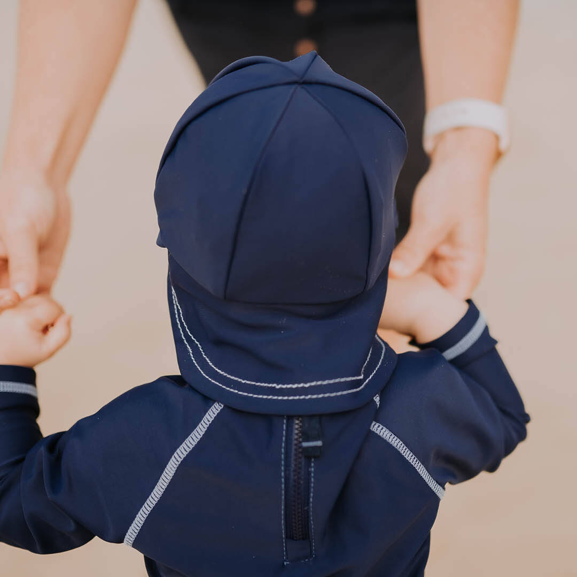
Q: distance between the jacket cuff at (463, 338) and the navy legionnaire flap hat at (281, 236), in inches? Approx. 8.4 inches.
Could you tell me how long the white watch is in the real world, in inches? Approx. 2.8 inches.
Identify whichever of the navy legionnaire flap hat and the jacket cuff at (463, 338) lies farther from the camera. The jacket cuff.
